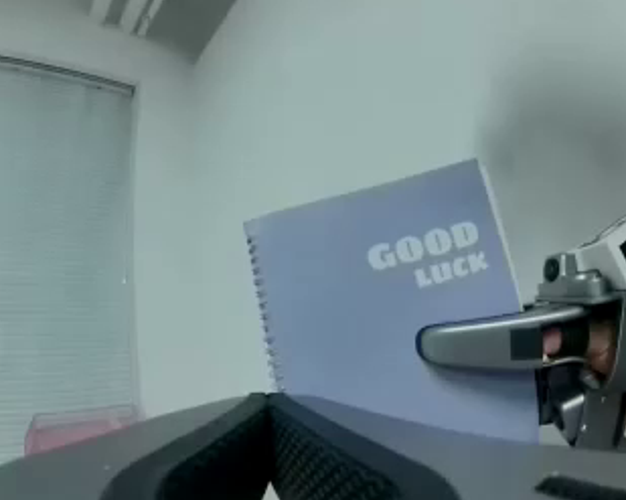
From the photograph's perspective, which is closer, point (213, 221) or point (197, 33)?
point (213, 221)

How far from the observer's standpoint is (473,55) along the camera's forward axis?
0.52m

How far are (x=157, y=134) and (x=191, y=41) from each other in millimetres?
622

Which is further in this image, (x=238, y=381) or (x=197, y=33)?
(x=197, y=33)

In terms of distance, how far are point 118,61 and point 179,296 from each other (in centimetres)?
98.8

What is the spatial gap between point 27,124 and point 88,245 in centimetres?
48.9

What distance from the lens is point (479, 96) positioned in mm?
518

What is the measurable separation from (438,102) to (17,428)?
135.4 centimetres

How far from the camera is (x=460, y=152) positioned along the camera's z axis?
54.6 centimetres

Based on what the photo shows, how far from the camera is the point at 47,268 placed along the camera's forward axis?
0.71 metres

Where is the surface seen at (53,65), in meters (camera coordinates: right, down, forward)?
(-0.931, -0.696, 0.775)

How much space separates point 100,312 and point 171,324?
0.768 feet

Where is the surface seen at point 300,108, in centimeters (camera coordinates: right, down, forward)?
(-2.7, -40.4, 82.6)

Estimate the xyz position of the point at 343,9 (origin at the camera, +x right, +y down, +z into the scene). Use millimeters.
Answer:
(107, -674, 735)

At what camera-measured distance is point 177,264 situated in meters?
0.99

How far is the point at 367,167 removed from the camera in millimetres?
678

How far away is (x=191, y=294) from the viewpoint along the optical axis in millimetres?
998

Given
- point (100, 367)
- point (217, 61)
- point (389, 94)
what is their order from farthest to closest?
point (217, 61)
point (100, 367)
point (389, 94)

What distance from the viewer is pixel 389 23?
640mm

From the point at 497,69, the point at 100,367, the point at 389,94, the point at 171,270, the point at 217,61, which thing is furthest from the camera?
the point at 217,61

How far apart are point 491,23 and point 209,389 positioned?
1.26 metres

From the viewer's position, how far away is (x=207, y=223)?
3.534 feet

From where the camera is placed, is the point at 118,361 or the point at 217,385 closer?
the point at 118,361
